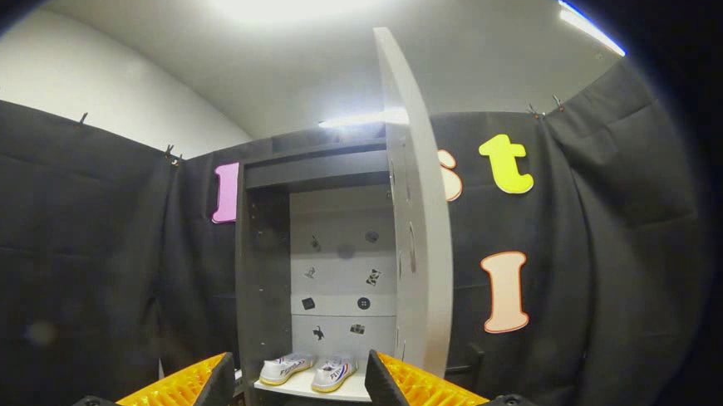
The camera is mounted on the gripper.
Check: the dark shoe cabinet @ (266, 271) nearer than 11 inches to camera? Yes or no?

no

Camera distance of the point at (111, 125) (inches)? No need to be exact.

approximately 42 inches

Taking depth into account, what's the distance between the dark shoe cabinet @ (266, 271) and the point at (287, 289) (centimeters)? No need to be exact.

approximately 15 centimeters

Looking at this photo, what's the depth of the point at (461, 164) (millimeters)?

approximately 912 millimeters

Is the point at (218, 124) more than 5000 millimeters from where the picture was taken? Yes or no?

no

